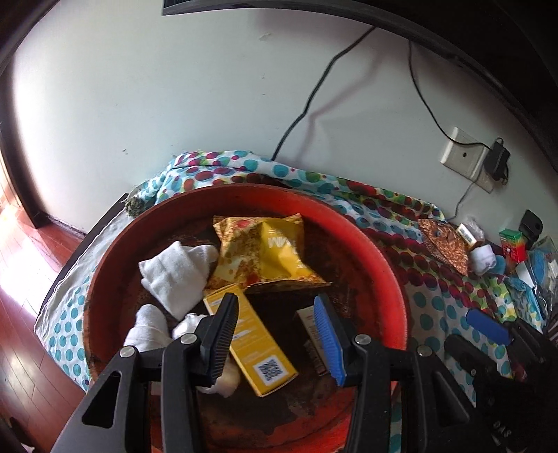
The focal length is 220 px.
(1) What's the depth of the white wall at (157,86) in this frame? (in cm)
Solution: ~30.8 cm
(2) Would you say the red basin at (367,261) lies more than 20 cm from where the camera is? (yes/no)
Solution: yes
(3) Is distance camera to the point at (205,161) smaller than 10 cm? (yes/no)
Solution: no
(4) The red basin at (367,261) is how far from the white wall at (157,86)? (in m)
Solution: ~0.500 m
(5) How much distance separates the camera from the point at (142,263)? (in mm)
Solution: ~179 mm
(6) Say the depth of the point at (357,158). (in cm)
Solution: ~35.6 cm
